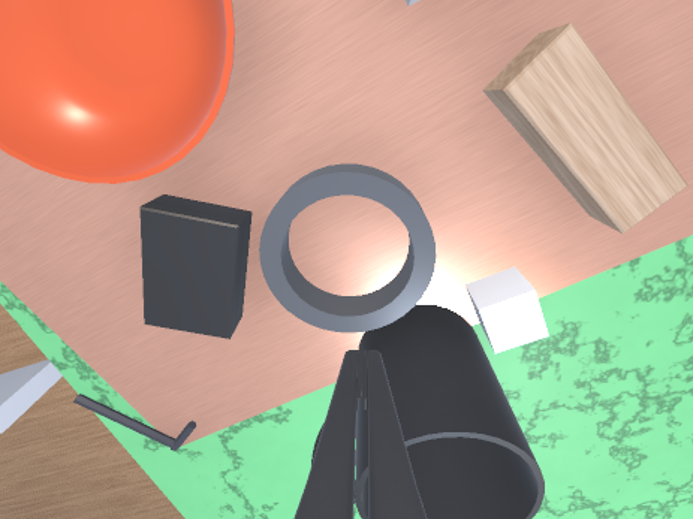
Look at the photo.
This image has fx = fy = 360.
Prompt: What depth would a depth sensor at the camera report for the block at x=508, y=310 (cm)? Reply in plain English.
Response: Estimated at 21.0 cm.

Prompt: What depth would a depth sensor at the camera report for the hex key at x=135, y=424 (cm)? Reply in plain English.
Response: Estimated at 29.8 cm.

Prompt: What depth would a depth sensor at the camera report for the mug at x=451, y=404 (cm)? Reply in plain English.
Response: Estimated at 16.7 cm.

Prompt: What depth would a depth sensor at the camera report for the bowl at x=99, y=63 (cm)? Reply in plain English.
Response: Estimated at 18.8 cm.

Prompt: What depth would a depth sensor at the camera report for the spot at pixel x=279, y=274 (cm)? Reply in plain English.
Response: Estimated at 21.3 cm.

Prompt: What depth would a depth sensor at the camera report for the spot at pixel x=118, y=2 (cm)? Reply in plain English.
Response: Estimated at 17.6 cm.

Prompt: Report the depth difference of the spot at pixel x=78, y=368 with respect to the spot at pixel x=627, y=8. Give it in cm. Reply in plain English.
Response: The spot at pixel x=78, y=368 is farther by 11.1 cm.

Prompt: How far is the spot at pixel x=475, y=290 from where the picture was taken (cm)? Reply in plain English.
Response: Roughly 22.7 cm.

